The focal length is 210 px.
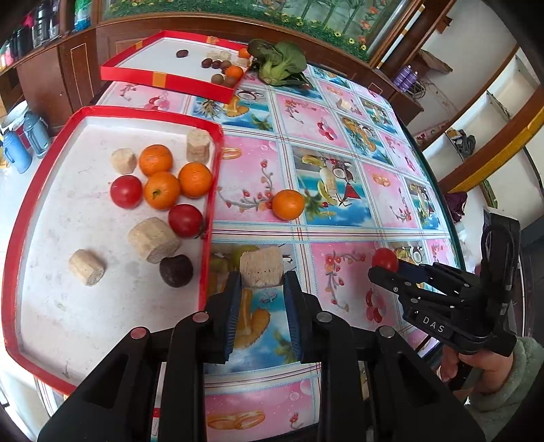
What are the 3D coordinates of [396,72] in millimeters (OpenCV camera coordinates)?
(1033, -1147, 1029)

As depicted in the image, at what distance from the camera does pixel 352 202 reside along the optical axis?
28.8 cm

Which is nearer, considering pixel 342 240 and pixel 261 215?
pixel 261 215

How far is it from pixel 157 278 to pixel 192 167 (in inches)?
4.21

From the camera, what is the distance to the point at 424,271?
0.170 metres

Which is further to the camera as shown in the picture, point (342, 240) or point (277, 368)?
point (342, 240)

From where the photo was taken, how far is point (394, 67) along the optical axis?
1.041 m

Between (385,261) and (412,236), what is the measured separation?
190 mm

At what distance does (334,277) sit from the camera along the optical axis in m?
0.225

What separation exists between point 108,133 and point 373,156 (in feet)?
1.511

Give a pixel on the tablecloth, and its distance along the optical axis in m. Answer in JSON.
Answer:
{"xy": [306, 129], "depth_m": 0.326}

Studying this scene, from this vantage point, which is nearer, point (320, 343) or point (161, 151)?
point (320, 343)

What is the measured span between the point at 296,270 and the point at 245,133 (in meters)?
0.196

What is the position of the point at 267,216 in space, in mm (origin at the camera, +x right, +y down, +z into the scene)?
(7, -8, 232)

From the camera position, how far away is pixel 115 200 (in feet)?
0.512

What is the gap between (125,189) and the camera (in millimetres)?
157

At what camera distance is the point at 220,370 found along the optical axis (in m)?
0.150

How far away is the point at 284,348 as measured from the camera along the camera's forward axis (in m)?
0.175
